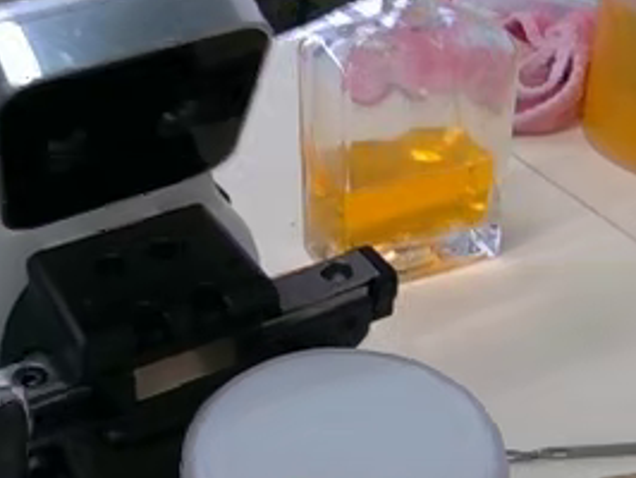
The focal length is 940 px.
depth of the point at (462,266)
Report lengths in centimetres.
49.3 cm
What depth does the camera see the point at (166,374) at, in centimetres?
14.9 cm
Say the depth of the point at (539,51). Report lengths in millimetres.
621 mm
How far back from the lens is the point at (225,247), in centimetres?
16.7 cm
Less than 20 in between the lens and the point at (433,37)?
yes
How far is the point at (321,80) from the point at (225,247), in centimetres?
29.5 cm
